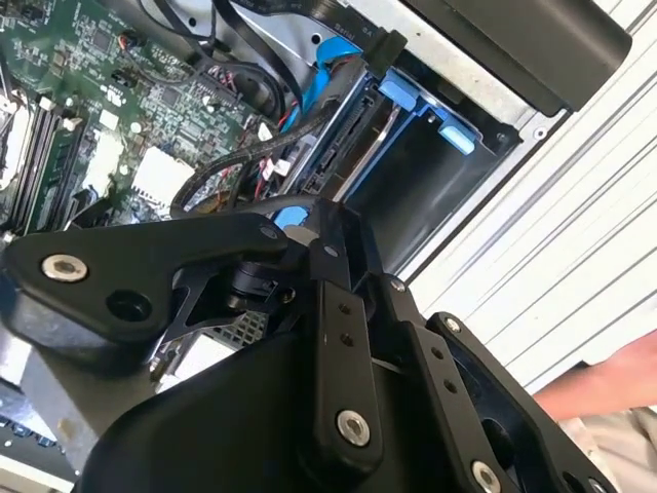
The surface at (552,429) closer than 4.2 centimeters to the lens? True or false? false
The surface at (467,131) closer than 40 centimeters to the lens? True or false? true
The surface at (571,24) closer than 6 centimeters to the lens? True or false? false
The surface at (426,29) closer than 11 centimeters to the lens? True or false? false
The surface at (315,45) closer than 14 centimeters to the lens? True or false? false
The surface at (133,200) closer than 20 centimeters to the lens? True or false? false
